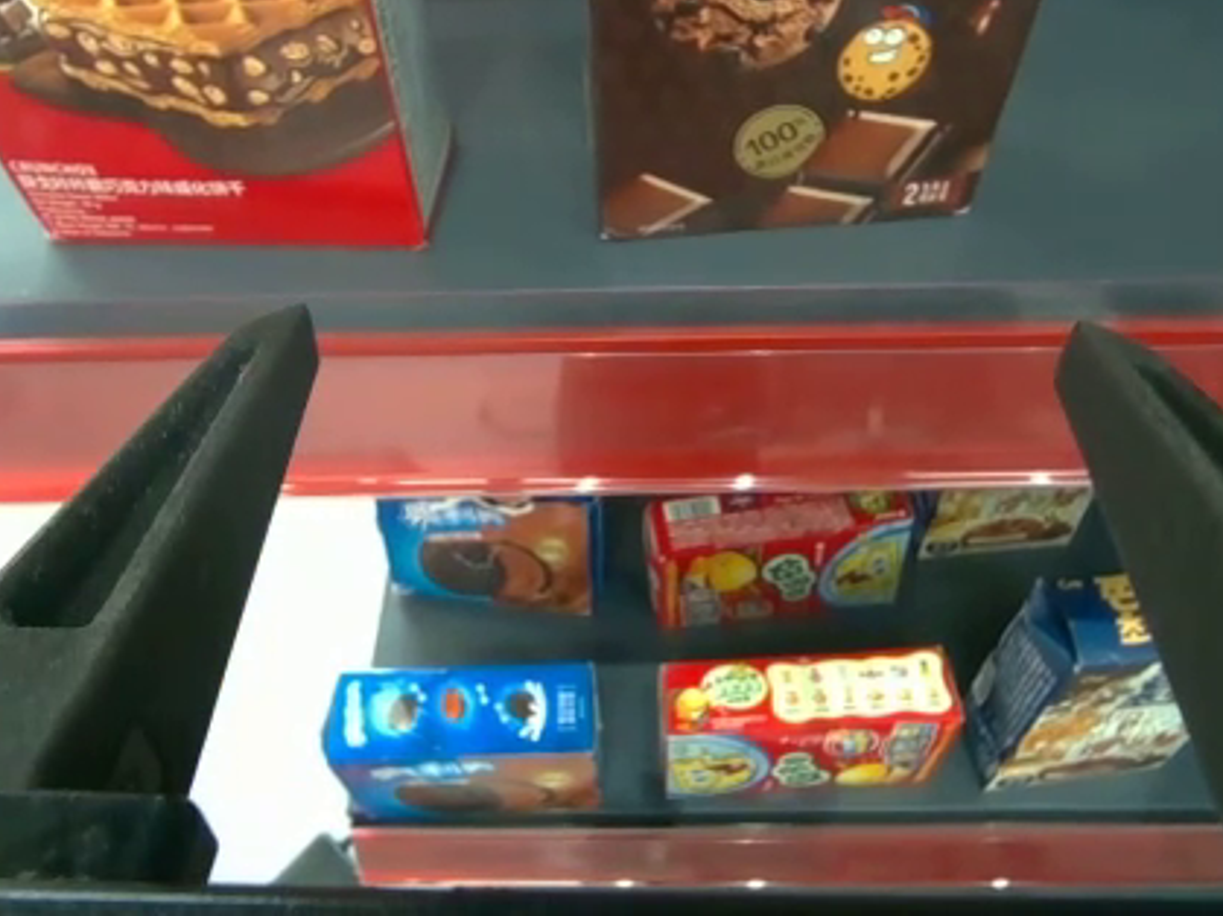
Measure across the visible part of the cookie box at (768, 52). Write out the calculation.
Physical span: about 8.1 cm
Edges: (591, 52), (1023, 52)
Span in pixels = 1023 - 591 = 432 px
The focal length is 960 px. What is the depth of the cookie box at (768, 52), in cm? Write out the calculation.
Depth = focal length * physical span / span in pixels = 960 * 8.1 / 432 = 18.0 cm
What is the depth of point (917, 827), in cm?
47.7
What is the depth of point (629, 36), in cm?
17.3
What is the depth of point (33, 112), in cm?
19.5
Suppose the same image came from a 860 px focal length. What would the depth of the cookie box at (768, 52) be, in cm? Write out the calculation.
Depth = focal length * physical span / span in pixels = 860 * 8.1 / 432 = 16.1 cm
